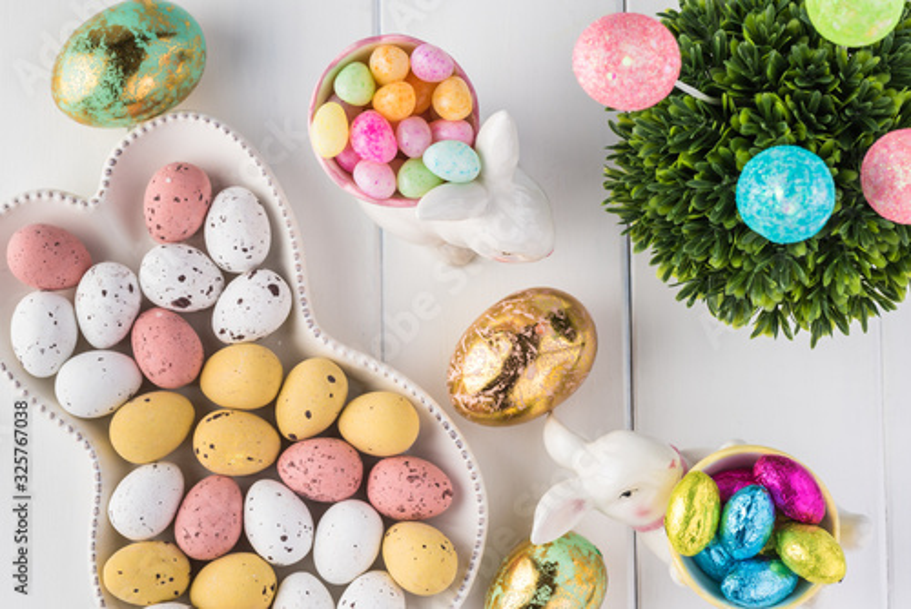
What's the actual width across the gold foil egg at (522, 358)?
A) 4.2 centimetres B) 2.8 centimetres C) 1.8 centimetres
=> A
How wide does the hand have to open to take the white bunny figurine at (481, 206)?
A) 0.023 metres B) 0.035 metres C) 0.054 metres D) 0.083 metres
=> C
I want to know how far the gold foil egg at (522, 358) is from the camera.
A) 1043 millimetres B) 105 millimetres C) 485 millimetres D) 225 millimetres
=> C
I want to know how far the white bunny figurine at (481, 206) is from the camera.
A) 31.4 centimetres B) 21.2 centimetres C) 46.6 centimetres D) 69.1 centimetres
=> C
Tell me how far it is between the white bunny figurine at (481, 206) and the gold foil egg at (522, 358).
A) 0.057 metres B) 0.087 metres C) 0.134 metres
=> A
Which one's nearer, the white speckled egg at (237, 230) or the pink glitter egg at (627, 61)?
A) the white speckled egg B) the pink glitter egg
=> B
